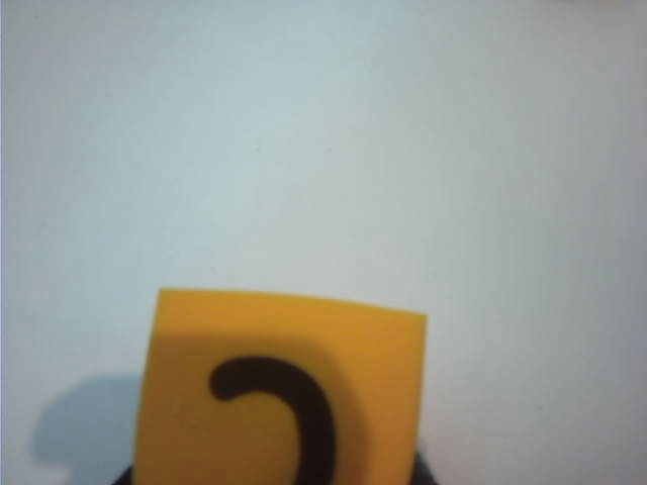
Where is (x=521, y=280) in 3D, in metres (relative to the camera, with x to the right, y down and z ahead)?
(0.083, 0.016, 0.203)

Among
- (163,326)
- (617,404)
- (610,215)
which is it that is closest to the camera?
(163,326)

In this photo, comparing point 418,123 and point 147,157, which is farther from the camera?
point 418,123

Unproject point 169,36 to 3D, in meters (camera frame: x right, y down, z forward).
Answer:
(-0.080, -0.102, 0.228)

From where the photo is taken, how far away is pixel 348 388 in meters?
0.075

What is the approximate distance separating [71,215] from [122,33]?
9.7 cm

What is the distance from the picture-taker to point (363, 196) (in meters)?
0.210

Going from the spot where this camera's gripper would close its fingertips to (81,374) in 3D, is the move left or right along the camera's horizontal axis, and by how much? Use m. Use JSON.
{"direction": "left", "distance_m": 0.085}

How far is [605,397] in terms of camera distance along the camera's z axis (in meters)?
0.190

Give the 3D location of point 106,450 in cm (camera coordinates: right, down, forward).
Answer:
(-8.1, 7.4, 16.5)

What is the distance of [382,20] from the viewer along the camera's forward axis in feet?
0.804

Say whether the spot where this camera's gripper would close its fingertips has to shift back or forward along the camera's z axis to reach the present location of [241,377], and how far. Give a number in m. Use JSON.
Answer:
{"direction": "back", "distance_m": 0.019}

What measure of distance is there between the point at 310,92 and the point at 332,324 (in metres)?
0.172

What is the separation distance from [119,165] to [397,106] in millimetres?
133

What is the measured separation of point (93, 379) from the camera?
173 mm

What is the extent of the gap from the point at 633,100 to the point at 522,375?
0.163 metres

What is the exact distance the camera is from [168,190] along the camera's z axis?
7.91 inches

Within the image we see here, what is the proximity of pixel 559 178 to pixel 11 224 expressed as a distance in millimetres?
245

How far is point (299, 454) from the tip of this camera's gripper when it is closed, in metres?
0.023

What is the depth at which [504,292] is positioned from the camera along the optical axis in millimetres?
201

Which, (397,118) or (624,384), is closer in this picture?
(624,384)

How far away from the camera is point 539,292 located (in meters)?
0.202

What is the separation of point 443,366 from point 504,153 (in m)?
0.109

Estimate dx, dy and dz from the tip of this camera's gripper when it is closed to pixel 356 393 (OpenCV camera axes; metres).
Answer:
(0.013, -0.013, -0.020)

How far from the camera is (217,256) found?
19.3 cm

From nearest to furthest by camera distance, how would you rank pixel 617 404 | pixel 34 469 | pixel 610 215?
pixel 34 469
pixel 617 404
pixel 610 215

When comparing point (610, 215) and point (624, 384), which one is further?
point (610, 215)
